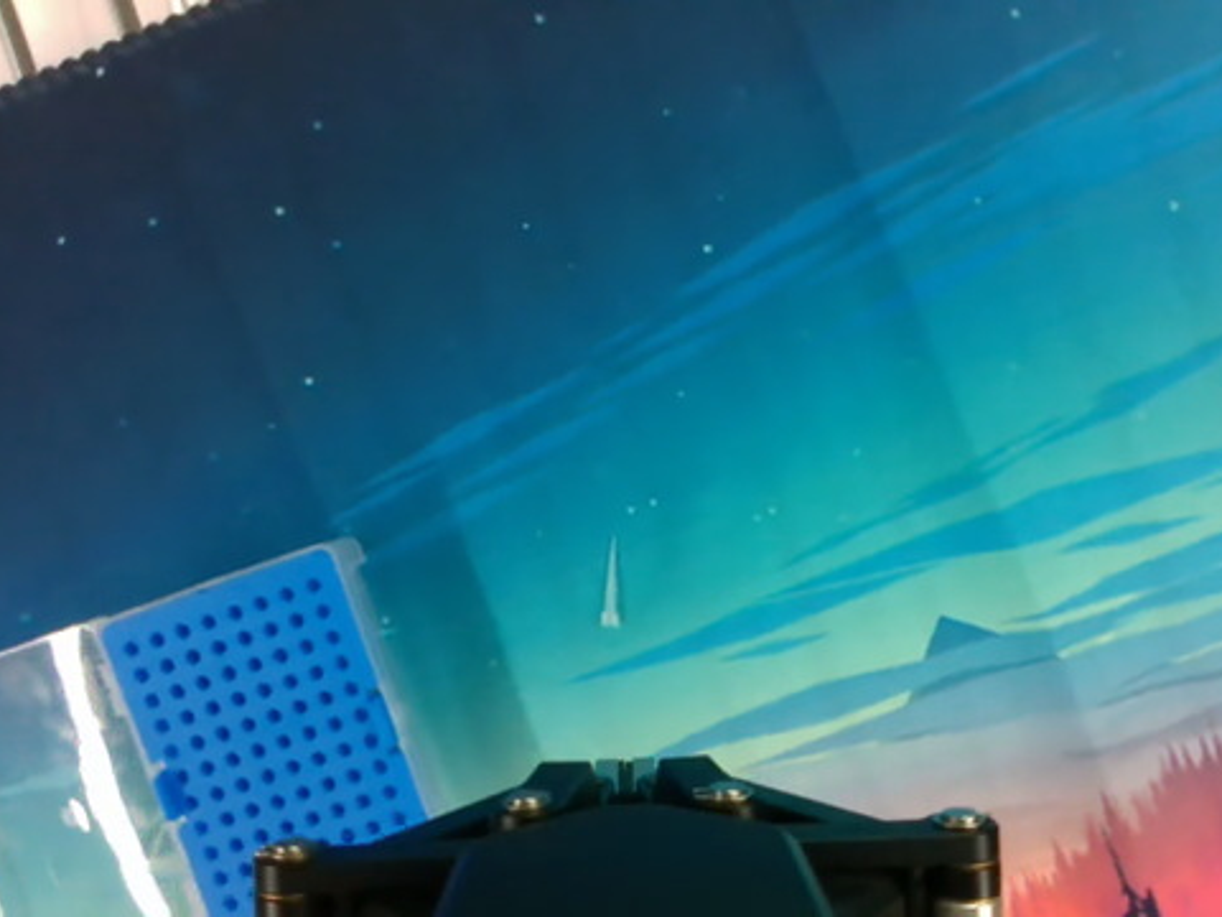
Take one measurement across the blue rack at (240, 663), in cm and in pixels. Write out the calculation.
Physical size ~ 7.9 cm
Edge pixels: (159, 773), (381, 691)
Size in pixels = sqrt((381 - 159)**2 + (773 - 691)**2) = 237 px
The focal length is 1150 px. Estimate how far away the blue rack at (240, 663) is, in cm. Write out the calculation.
Depth = focal length * physical size / size in pixels = 1150 * 7.9 / 237 = 38.3 cm
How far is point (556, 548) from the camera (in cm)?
40.6
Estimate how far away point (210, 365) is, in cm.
40.4
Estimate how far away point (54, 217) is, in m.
0.402
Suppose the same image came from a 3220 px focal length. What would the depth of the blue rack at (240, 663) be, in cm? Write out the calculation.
Depth = focal length * physical size / size in pixels = 3220 * 7.9 / 237 = 107.3 cm
